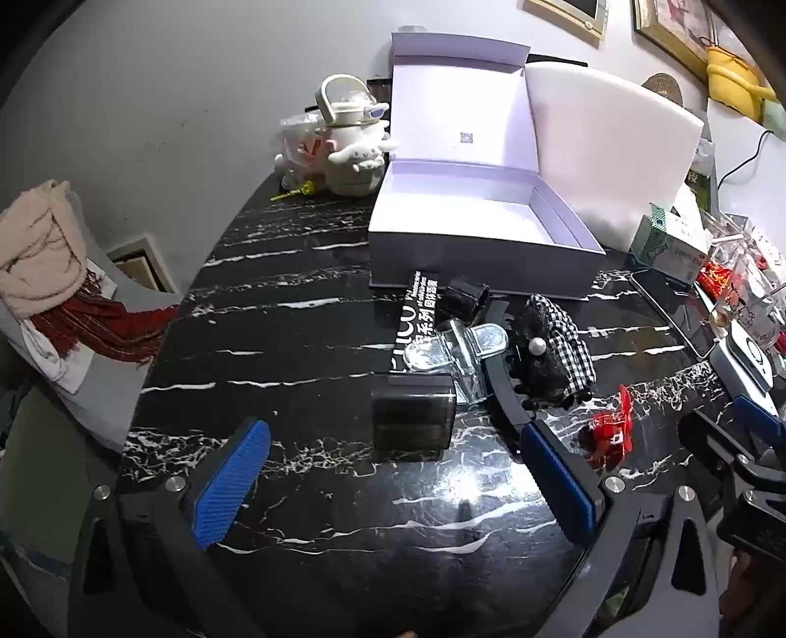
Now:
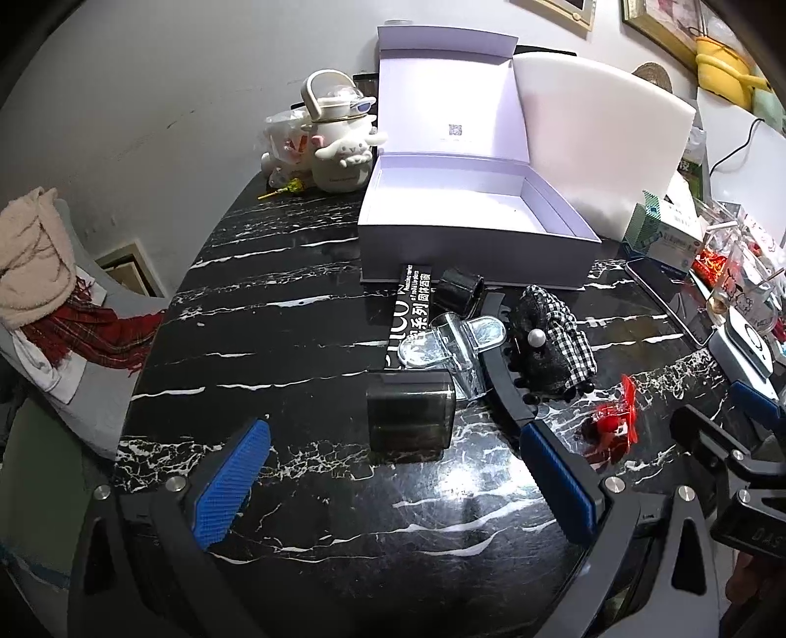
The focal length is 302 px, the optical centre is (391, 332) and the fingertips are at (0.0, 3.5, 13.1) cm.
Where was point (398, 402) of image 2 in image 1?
[401, 403]
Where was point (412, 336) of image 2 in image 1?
[418, 341]
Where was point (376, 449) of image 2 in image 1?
[379, 448]
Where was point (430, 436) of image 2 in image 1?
[431, 437]
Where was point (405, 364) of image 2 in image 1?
[410, 368]
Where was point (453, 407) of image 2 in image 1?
[454, 410]
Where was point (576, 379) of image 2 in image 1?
[575, 387]
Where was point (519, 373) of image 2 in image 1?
[519, 379]
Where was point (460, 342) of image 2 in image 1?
[463, 348]
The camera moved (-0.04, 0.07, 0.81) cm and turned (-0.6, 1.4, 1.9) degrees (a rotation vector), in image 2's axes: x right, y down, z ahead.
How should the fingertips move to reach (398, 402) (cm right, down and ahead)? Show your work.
Match in image 1: (401, 403)
Lens distortion: small
With the camera's turn undone = (401, 403) rotated by (0.6, -1.4, -1.9) degrees = (396, 399)
Shift in y = 399 - 402 = -3 px, too small to triangulate
Depth by eye: about 14.2 cm
Right of the camera = (x - centre x) * depth / focal length = (398 - 391) * 14.2 / 302 = 0.3 cm
Down from the camera = (y - centre y) * depth / focal length = (402 - 332) * 14.2 / 302 = 3.3 cm
From the fingertips = (right, down, depth) - fingertips = (0.3, 3.3, 14.2) - (0.0, 3.5, 13.1) = (0.3, -0.2, 1.1) cm
Between the fingers? maybe
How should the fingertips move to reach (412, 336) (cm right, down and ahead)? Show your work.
Match in image 1: (418, 341)
Lens distortion: small
With the camera's turn undone = (418, 341) rotated by (0.6, -1.4, -1.9) degrees = (411, 337)
Shift in x = 411 - 412 = -1 px, too small to triangulate
Depth by eye: about 19.8 cm
Right of the camera = (x - centre x) * depth / focal length = (412 - 391) * 19.8 / 302 = 1.4 cm
Down from the camera = (y - centre y) * depth / focal length = (336 - 332) * 19.8 / 302 = 0.3 cm
From the fingertips = (right, down, depth) - fingertips = (1.4, 0.3, 19.8) - (0.0, 3.5, 13.1) = (1.4, -3.2, 6.7) cm
Between the fingers? no
